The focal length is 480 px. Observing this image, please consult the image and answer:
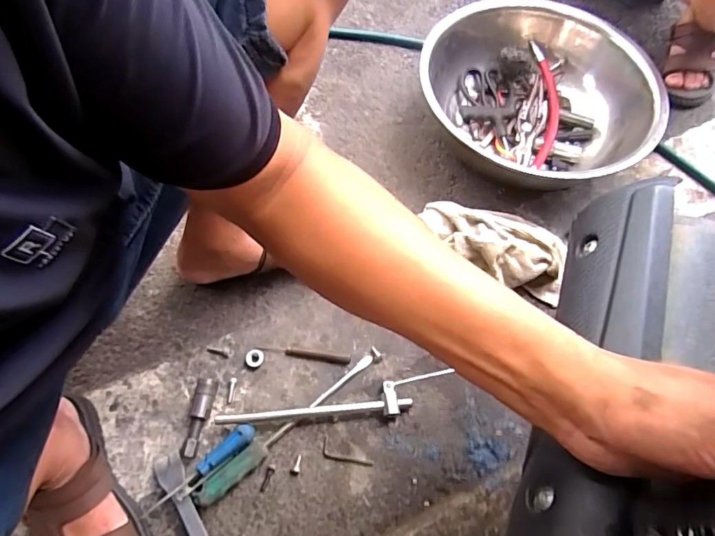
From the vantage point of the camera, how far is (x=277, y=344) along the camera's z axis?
2.162 feet

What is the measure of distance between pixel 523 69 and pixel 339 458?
71.5 cm

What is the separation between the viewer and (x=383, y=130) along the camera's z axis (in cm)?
86.9

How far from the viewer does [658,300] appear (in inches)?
12.86

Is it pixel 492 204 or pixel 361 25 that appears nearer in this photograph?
pixel 492 204

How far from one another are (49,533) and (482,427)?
1.642ft

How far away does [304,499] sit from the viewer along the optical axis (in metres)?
0.58

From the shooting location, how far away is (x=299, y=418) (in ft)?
2.01

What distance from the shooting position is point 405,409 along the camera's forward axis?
24.72 inches

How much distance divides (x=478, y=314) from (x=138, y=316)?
0.55m

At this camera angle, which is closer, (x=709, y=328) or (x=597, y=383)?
(x=597, y=383)

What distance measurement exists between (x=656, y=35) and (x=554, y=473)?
1.01 m

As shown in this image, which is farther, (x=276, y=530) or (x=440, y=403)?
(x=440, y=403)

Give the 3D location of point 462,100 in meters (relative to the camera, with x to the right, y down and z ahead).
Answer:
(0.192, -0.306, 0.885)

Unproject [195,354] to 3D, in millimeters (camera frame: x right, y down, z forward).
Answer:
(-217, 117, 650)

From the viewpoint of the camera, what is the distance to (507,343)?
263 mm

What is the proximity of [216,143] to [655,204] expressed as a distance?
0.32 meters

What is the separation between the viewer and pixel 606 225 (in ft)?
1.23

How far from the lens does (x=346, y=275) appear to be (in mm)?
302

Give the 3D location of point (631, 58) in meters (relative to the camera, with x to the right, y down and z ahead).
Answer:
(0.446, -0.342, 0.787)

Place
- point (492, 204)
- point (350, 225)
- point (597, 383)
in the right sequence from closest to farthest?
point (597, 383)
point (350, 225)
point (492, 204)

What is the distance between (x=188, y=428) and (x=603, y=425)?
511 millimetres

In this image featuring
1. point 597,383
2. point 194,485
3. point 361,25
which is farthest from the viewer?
point 361,25
